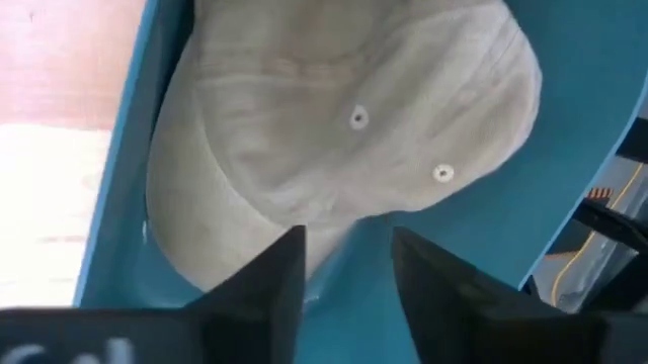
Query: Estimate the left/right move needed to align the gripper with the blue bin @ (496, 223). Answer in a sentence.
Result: The lateral shift required before the jaws line up with the blue bin @ (496, 223) is 3.2 inches to the right.
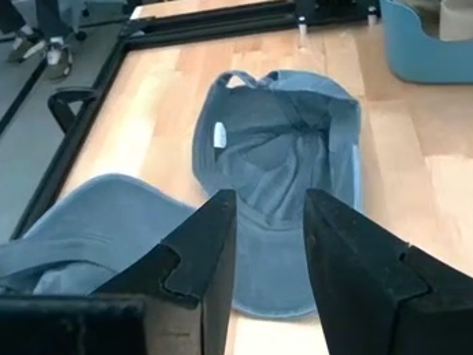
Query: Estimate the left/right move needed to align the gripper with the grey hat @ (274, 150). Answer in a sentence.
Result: The lateral shift required before the jaws line up with the grey hat @ (274, 150) is 1.5 inches to the right.
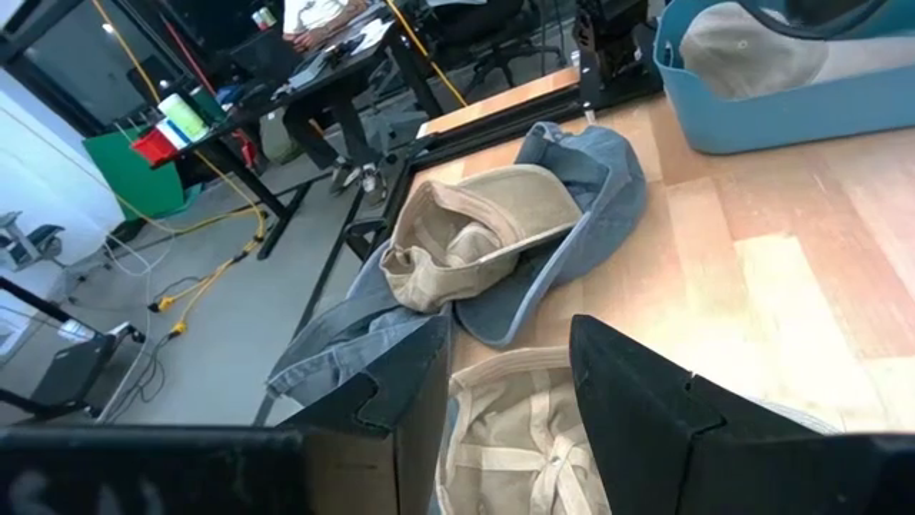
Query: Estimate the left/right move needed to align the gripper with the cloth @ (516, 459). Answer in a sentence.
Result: The lateral shift required before the jaws line up with the cloth @ (516, 459) is 1.1 inches to the right.
